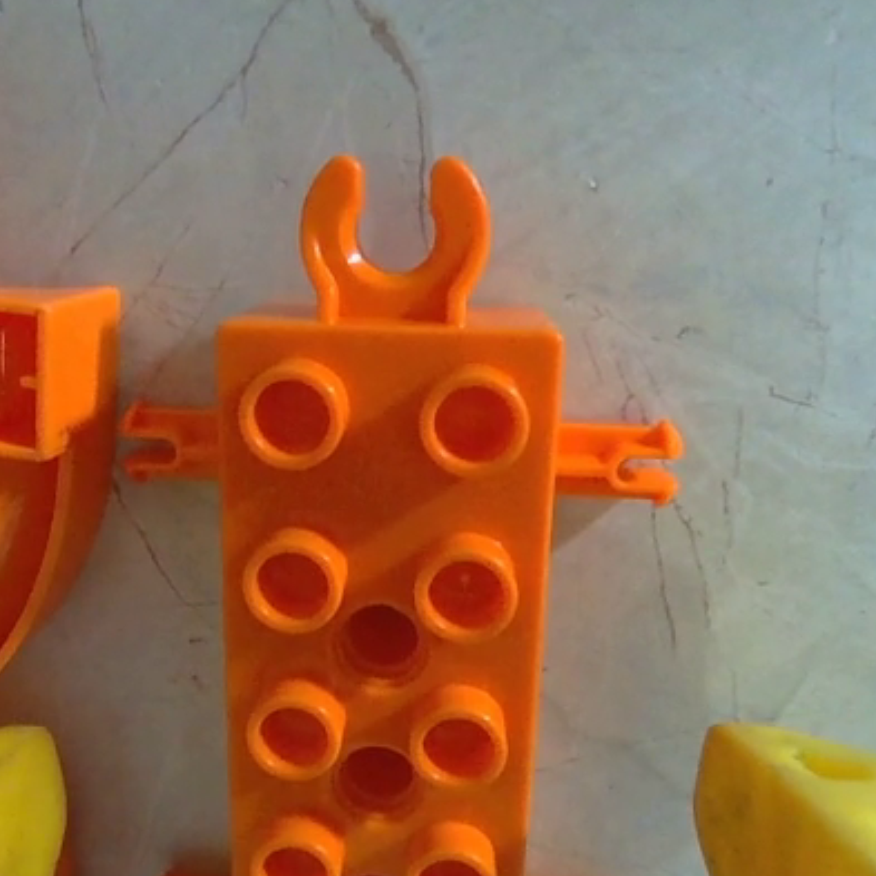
<question>left/right + up/down from the gripper's centerline to the studded orange plate located at (388, 576)
Reply in plain English.</question>
<answer>The planar move that aligns the end effector with the studded orange plate located at (388, 576) is 0.1 cm right and 2.4 cm up.</answer>
